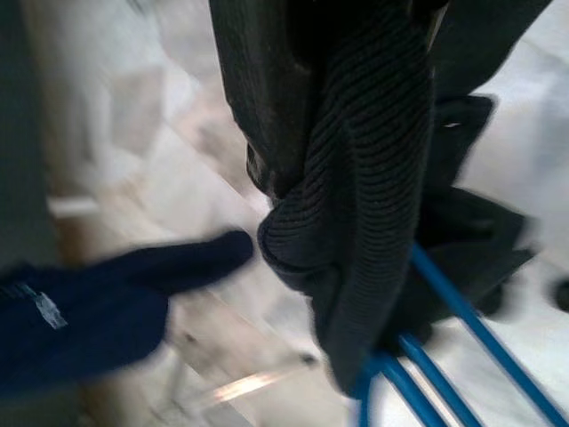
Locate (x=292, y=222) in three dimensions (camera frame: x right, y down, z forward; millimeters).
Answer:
(1, 1, 72)

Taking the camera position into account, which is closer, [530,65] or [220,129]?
[530,65]

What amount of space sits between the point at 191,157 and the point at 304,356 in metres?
0.632

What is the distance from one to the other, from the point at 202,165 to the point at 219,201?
0.373 ft

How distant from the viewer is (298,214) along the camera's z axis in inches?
2.76

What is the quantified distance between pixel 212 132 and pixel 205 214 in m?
0.234

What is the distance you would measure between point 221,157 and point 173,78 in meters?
0.280

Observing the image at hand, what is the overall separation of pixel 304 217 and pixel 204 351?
3.735 feet

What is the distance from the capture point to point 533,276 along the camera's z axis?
0.632 meters

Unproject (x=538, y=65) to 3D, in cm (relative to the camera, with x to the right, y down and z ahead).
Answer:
(43.3, -26.2, 59.8)

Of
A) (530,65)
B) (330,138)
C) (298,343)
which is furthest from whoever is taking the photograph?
(298,343)

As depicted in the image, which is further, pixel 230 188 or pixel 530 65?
pixel 230 188

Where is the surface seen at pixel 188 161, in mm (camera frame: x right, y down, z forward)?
(-278, -167, 1026)

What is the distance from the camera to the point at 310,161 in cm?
6.3

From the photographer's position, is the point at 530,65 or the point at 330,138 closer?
the point at 330,138

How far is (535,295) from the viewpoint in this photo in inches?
25.09

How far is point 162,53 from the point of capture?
1018 millimetres

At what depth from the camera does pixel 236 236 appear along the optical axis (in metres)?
0.840

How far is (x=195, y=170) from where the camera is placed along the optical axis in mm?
1017

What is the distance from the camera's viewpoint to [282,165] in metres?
0.066

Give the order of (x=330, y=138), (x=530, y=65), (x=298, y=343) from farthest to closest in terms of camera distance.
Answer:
(x=298, y=343)
(x=530, y=65)
(x=330, y=138)

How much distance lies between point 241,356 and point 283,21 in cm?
106.6

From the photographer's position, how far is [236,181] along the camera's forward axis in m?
0.953
